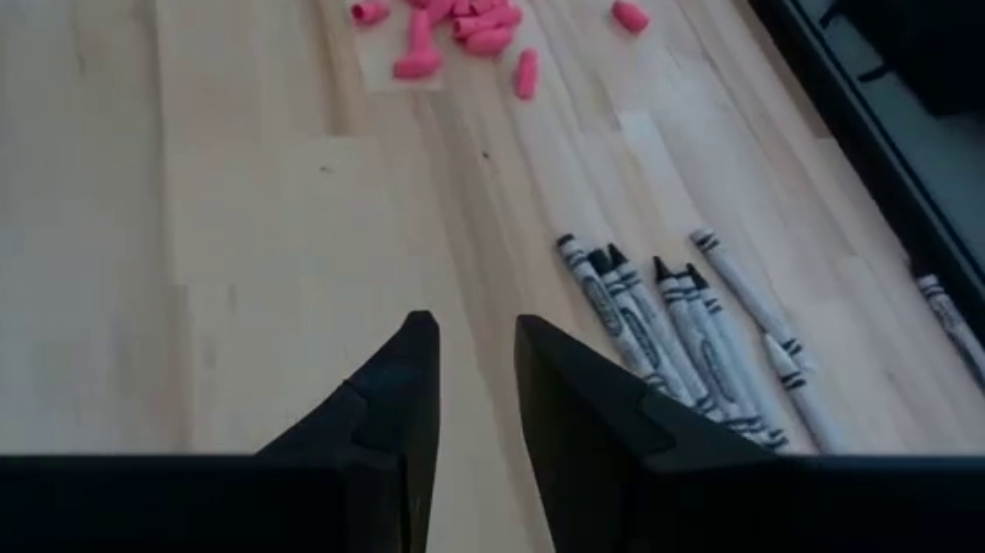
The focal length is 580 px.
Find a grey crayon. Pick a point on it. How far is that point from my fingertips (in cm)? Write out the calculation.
Where the fingertips would meet: pixel (484, 335), depth ≈ 10.9 cm
Grey crayon: pixel (765, 311), depth ≈ 27.4 cm
Forward = object depth − fingertip depth = 27.4 − 10.9 = 16.5 cm
Right of the fingertips ≈ 15.0 cm
Down from the fingertips ≈ 1.7 cm
Total distance = √(forward² + right² + down²) = √(16.5² + 15.0² + 1.7²) = 22.4 cm
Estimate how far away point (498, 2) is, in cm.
32.2
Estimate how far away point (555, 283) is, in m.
0.258
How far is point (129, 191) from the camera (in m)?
0.228
